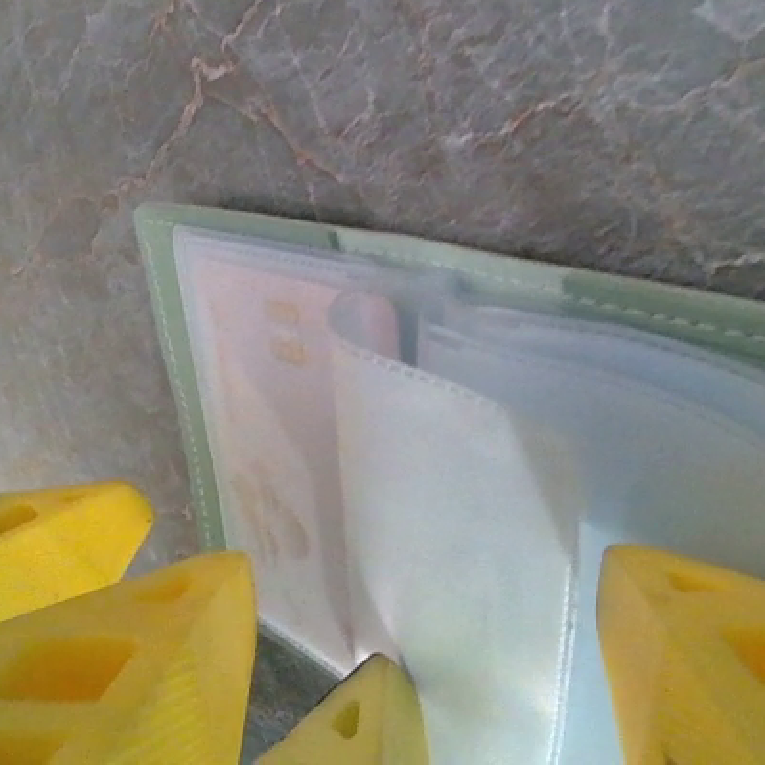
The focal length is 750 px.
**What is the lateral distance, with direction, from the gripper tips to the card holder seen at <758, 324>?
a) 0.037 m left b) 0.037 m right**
b

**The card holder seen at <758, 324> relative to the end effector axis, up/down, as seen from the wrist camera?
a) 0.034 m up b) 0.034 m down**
a

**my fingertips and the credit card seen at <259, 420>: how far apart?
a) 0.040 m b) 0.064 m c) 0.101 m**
b

